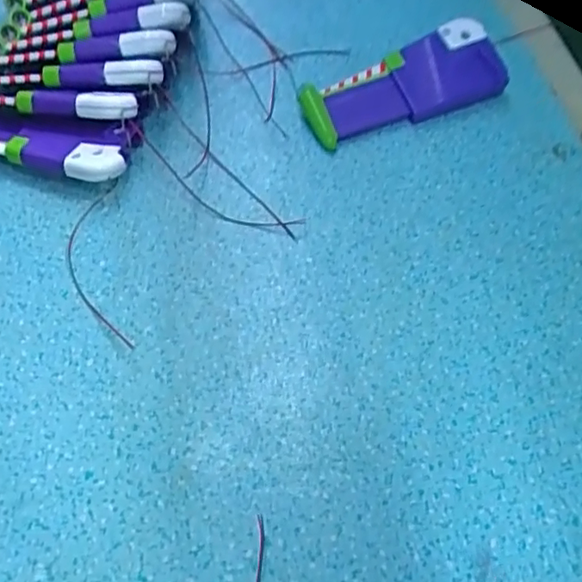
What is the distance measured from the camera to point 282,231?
12.40 inches

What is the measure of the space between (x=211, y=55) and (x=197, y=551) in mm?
307

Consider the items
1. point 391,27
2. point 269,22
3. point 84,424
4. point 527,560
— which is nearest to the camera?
point 527,560

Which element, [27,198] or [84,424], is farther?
[27,198]

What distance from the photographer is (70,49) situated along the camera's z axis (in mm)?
349

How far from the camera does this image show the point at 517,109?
1.201 feet

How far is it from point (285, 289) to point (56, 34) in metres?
0.215

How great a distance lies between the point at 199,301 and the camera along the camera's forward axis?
295 mm

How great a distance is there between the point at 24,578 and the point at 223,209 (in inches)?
7.50

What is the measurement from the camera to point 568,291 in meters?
0.292

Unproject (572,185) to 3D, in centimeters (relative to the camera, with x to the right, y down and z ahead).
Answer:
(15.3, -5.7, 33.1)

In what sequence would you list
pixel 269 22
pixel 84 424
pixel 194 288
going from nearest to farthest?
pixel 84 424 → pixel 194 288 → pixel 269 22

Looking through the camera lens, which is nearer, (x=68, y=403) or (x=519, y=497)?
(x=519, y=497)

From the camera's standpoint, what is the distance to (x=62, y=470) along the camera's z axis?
0.253 metres

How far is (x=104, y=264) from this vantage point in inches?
12.13

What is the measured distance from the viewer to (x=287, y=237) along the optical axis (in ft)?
1.028

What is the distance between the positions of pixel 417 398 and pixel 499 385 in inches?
1.45

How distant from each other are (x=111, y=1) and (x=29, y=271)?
0.580 ft

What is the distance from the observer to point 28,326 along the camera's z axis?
29.1cm

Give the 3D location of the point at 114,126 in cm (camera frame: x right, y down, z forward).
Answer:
(-9.4, -8.7, 32.5)

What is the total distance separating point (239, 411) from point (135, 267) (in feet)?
0.311

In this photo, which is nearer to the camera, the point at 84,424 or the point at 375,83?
the point at 84,424

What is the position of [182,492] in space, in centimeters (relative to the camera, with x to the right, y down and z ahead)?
(-4.4, 8.1, 24.5)
